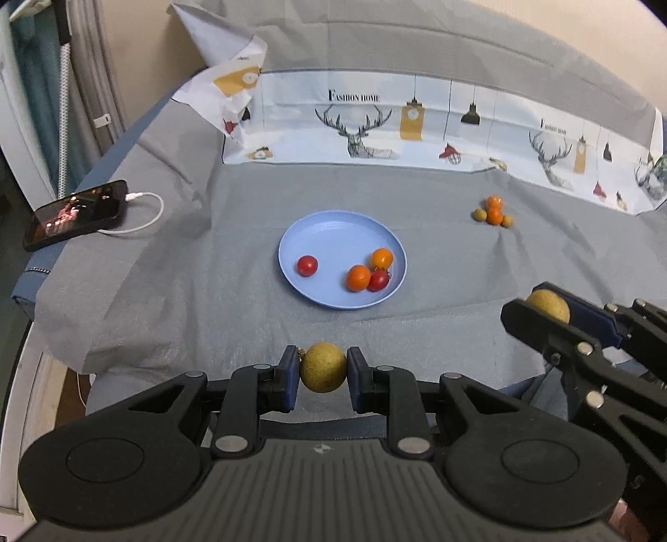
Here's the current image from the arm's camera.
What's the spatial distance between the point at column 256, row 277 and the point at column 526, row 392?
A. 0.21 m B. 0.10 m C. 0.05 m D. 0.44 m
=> D.
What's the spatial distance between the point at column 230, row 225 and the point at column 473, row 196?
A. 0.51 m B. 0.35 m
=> A.
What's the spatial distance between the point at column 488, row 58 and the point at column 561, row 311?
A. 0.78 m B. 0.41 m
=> A.
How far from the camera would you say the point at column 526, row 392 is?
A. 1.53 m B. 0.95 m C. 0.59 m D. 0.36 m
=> D.
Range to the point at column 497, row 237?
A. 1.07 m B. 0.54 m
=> B.
